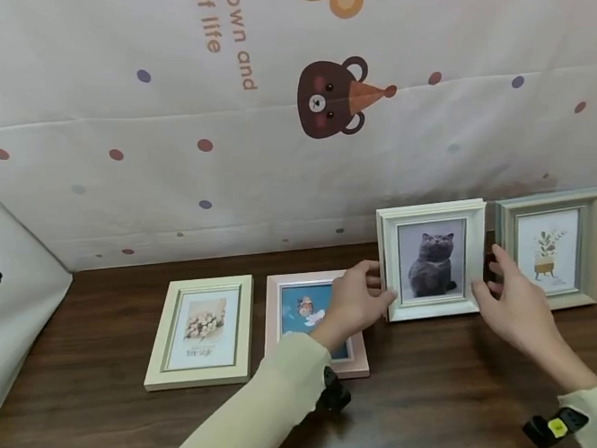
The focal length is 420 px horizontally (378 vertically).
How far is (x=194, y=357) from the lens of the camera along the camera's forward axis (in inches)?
25.02

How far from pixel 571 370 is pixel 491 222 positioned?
0.736ft

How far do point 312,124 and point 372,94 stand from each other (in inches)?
3.39

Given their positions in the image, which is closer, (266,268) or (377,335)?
(377,335)

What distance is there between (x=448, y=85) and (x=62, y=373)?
2.316 ft

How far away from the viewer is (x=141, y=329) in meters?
0.671

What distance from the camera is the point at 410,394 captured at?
0.580 metres

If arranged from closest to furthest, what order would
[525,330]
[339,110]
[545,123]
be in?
[525,330], [339,110], [545,123]

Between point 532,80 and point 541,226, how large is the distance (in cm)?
22.7

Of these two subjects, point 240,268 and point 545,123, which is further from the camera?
point 240,268

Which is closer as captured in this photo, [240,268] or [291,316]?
[291,316]

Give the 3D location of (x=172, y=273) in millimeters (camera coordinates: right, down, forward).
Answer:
(-229, 98, 771)

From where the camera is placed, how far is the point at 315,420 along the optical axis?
1.883 ft

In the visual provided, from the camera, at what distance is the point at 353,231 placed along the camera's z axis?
0.747m

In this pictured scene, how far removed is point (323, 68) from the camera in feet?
1.514

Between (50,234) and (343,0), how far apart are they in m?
0.600

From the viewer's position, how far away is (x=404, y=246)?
23.94 inches

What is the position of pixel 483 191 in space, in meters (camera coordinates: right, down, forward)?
(0.308, -0.061, 0.687)

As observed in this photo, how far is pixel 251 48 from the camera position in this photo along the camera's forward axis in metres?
0.431

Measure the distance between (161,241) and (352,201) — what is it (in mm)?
336

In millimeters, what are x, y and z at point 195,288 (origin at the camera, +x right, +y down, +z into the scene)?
(-175, 119, 727)

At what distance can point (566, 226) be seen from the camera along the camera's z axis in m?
0.597

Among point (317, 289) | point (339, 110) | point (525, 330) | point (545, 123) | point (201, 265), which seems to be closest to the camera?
point (525, 330)
